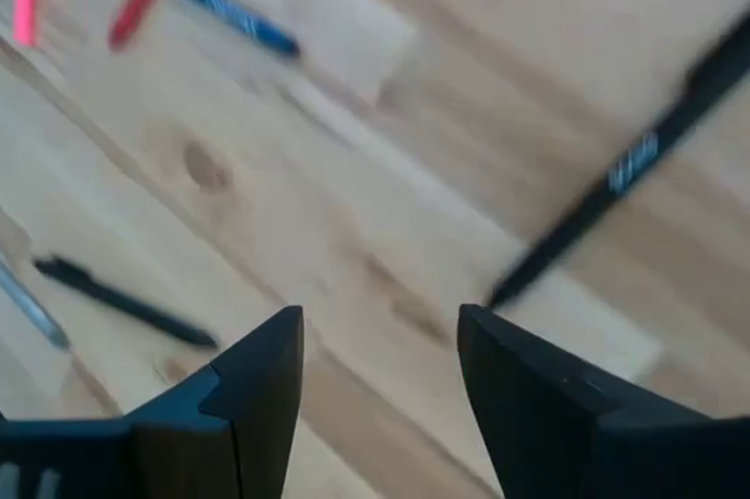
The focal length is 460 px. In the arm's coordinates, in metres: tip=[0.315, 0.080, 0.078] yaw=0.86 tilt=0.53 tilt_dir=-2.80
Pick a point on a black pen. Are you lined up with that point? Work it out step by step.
Black pen: pixel (55, 267)
Going straight down, the gripper lands at: (465, 271)
Gap right in the picture ≈ -0.244 m
Gap up in the picture ≈ -0.014 m
Picture right, in the arm's axes = (cos(yaw), sin(yaw)) = (cos(0.86), sin(0.86)) = (0.652, 0.758)
Picture up, in the arm's axes = (-sin(yaw), cos(yaw)) = (-0.758, 0.652)
Move = gap right · picture right + gap up · picture up = -0.244 · (0.652, 0.758) + (-0.014) · (-0.758, 0.652) = (-0.148, -0.194) m
Goal = tip + move = (0.315, 0.080) + (-0.148, -0.194) = (0.167, -0.114) m
Distance to move = √((-0.148)² + (-0.194)²) = 0.244 m
Lined up (within 0.02 m)? 0.244 ≥ 0.02, so no
